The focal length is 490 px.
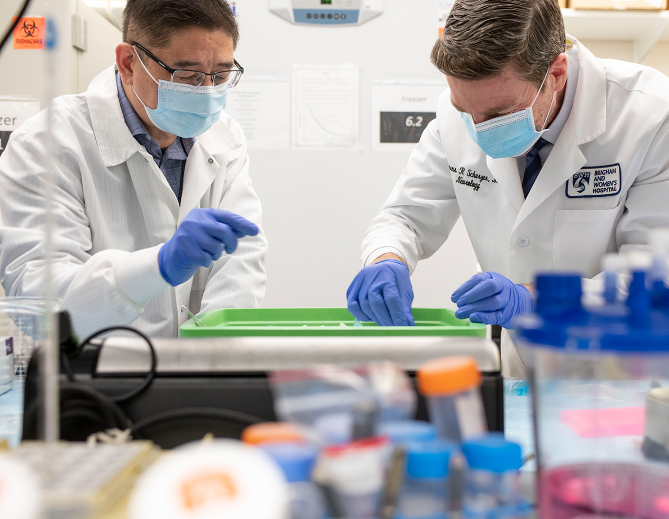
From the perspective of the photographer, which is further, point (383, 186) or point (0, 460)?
point (383, 186)

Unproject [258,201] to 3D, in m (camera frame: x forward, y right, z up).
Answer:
(1.49, -0.23, 0.18)

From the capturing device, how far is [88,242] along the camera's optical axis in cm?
116

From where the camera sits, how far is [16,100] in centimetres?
168

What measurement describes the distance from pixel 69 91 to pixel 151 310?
1.10 metres

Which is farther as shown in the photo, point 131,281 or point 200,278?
point 200,278

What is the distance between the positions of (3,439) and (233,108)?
1.81 m

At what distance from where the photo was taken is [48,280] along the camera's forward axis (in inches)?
13.4

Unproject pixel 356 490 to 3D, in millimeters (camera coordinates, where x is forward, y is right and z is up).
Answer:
(326, 14, -153)

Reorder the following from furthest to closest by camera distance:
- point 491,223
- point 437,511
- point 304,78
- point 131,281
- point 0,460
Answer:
1. point 304,78
2. point 491,223
3. point 131,281
4. point 437,511
5. point 0,460

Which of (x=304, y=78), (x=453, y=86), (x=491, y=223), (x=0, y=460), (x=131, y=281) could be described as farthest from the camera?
(x=304, y=78)

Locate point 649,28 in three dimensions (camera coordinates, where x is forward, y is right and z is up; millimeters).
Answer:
(2229, 1431, 1047)

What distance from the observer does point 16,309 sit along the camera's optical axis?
1.04 metres

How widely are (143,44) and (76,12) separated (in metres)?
0.93

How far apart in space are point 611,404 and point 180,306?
3.48 feet

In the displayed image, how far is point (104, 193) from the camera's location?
1215mm

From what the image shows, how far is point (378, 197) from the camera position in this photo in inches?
83.4

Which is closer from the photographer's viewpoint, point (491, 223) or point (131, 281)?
point (131, 281)

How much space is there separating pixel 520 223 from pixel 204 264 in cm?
79

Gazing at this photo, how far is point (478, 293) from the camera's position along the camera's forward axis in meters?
1.00

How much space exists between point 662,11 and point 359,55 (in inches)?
50.6

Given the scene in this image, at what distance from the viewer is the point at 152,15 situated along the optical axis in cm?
116

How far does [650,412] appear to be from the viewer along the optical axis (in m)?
0.44
